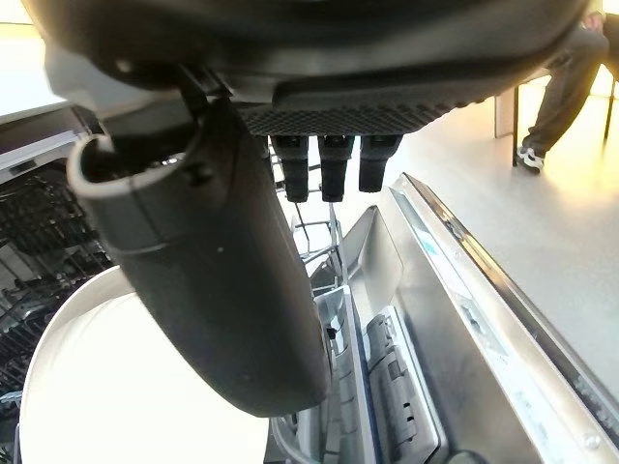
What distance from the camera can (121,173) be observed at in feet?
0.184

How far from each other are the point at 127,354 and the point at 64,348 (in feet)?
0.149

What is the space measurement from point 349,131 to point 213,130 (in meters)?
0.046

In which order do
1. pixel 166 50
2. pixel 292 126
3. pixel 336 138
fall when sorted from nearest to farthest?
1. pixel 166 50
2. pixel 292 126
3. pixel 336 138

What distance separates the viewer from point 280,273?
73mm

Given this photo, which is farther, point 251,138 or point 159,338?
point 159,338

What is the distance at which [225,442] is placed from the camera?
180 millimetres

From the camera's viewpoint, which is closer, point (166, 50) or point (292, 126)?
point (166, 50)

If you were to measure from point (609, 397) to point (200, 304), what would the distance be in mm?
244

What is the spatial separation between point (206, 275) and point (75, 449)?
8.12 inches

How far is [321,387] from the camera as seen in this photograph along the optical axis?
10.0 centimetres

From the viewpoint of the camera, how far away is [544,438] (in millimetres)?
169

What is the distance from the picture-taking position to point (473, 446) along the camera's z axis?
0.669 feet

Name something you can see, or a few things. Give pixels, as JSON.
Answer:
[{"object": "white plate", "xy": [107, 388]}]

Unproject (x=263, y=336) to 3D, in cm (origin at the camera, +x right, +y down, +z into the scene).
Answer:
(-1.1, 2.4, 7.4)

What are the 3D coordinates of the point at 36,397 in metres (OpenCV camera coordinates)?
(-0.180, 0.103, 0.192)

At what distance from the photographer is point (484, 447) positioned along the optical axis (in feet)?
0.644

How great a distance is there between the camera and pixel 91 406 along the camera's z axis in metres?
0.191
